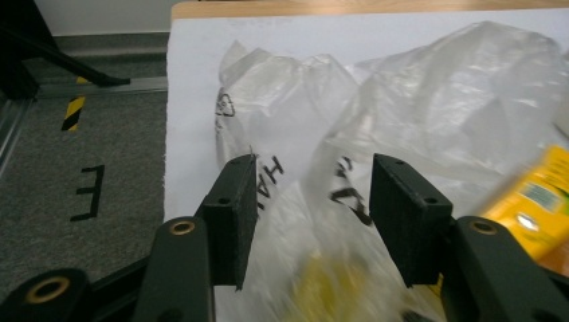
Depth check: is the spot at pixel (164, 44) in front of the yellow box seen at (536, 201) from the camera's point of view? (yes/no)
no
